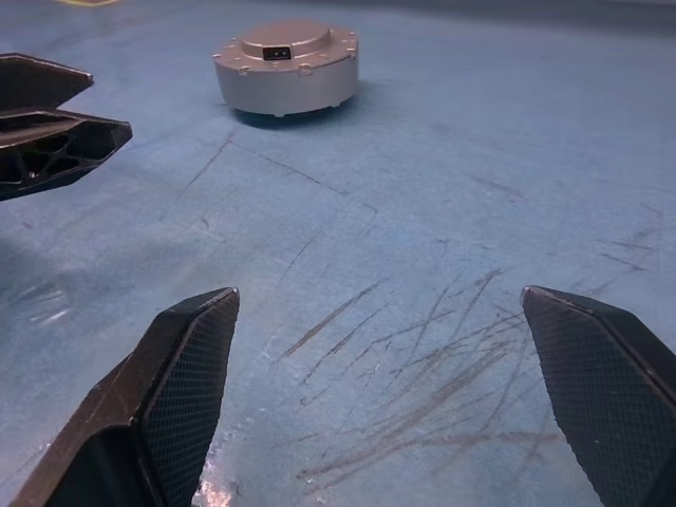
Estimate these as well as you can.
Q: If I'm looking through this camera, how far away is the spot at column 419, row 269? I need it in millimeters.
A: 169 mm
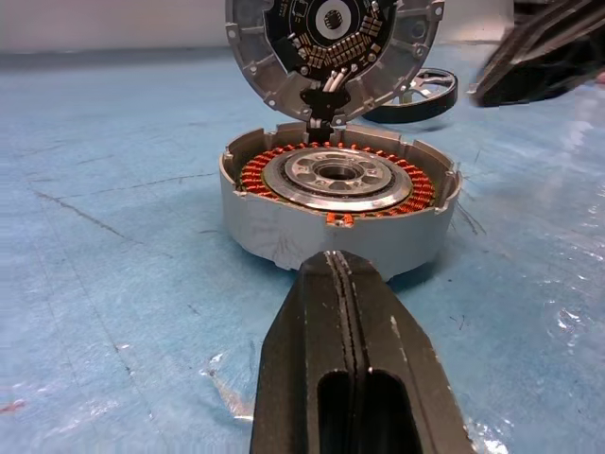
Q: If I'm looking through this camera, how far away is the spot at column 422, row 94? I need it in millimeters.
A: 309 mm
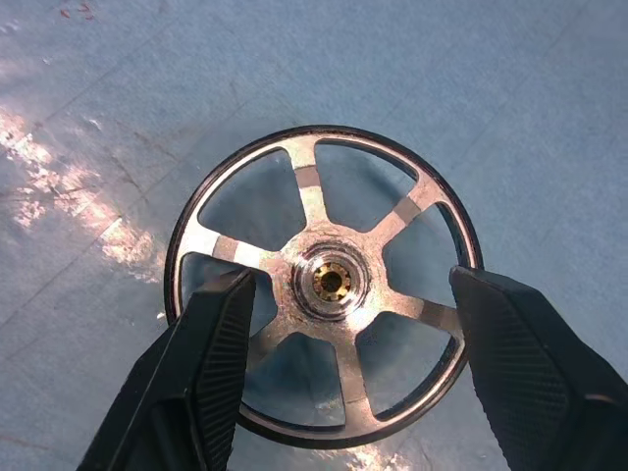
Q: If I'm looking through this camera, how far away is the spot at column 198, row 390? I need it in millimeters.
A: 62 mm
